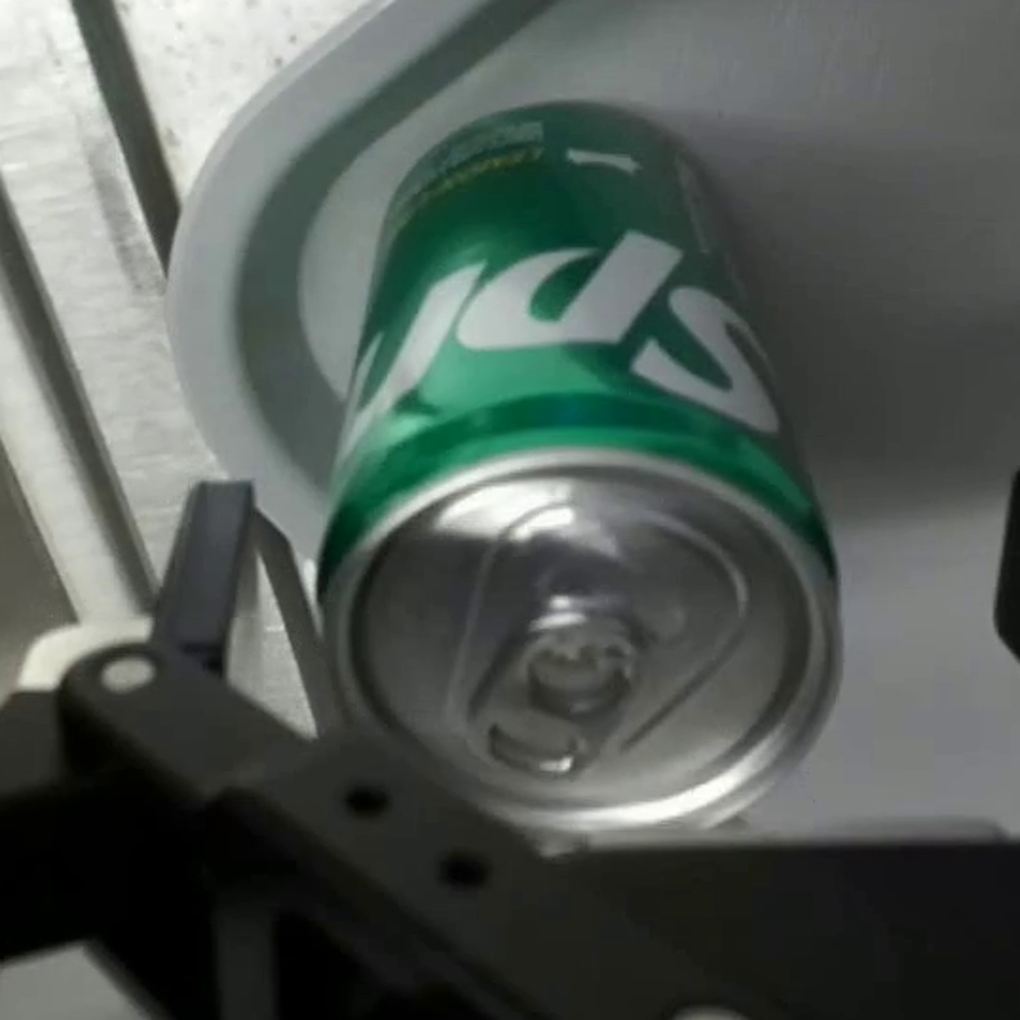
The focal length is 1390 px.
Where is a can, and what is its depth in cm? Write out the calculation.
Position in the image: (572, 566)
Edges: (333, 492), (792, 446)
Apparent span = sqrt((792 - 333)^2 + (492 - 446)^2) = 461 px
True span: about 4.9 cm
Depth = focal length * true span / apparent span = 1390 * 4.9 / 461 = 14.8 cm
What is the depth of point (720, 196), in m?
0.228
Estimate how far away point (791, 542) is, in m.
0.136
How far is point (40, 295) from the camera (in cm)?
25.1
